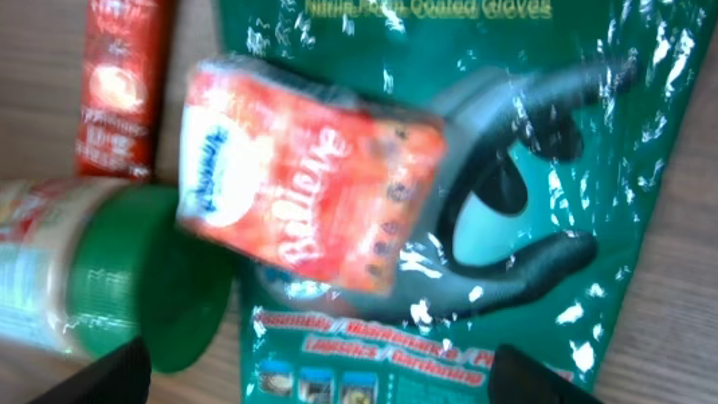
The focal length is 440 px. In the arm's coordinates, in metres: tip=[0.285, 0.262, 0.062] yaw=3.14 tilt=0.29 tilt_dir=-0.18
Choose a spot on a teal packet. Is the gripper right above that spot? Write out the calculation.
Teal packet: pixel (545, 51)
Spot straight below the gripper: (355, 277)
Offset right in the picture ≈ 0.044 m
Offset up in the picture ≈ 0.062 m
Picture right, in the arm's axes = (cos(yaw), sin(yaw)) = (cos(3.14), sin(3.14)) = (-1.000, 0.002)
Picture up, in the arm's axes = (-sin(yaw), cos(yaw)) = (-0.002, -1.000)
Move = offset right * picture right + offset up * picture up = 0.044 * (-1.000, 0.002) + 0.062 * (-0.002, -1.000) = (-0.044, -0.062) m
New position = tip + move = (0.285, 0.262) + (-0.044, -0.062) = (0.241, 0.200) m
Length of the move = sqrt((-0.044)^2 + (-0.062)^2) = 0.076 m
Lined up (within 0.02 m)? 0.076 >= 0.02, so no
